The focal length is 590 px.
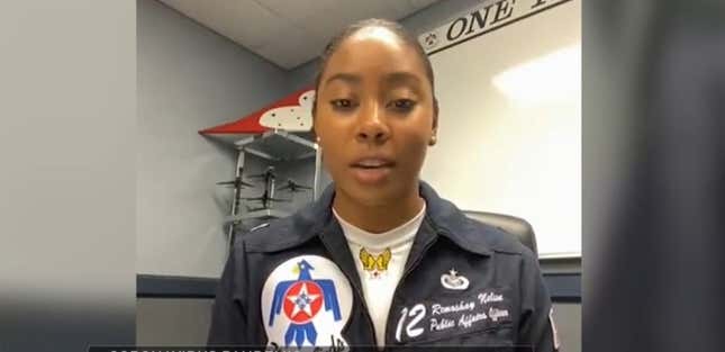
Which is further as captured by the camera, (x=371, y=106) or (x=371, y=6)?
(x=371, y=6)

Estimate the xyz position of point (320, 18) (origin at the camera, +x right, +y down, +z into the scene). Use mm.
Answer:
(-177, -670, 2518)

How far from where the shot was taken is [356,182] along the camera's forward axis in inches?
25.9

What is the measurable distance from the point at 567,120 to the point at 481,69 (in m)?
0.42

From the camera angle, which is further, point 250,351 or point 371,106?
point 371,106

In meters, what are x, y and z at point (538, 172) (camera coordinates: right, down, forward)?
(0.55, -0.01, 1.83)

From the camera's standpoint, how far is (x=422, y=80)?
685 millimetres

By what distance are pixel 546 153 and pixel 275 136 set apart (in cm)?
116

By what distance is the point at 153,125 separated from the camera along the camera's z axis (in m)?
2.42

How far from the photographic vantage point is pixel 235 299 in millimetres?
751

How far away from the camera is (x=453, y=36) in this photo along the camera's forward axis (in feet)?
7.15

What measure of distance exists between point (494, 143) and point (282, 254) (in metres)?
1.34

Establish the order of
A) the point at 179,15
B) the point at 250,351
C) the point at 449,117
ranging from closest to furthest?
the point at 250,351 < the point at 449,117 < the point at 179,15

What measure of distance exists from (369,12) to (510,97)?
0.81m

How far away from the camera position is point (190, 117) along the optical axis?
2604mm

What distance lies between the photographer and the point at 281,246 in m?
0.78

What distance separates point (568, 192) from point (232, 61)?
1.73 meters

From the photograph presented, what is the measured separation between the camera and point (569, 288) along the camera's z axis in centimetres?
143

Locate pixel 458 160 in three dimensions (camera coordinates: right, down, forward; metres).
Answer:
(0.34, -0.06, 2.09)

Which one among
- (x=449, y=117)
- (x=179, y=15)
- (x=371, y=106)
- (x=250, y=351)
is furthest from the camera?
(x=179, y=15)

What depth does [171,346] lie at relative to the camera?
0.87ft

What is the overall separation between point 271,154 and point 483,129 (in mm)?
1201

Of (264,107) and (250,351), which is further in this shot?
(264,107)
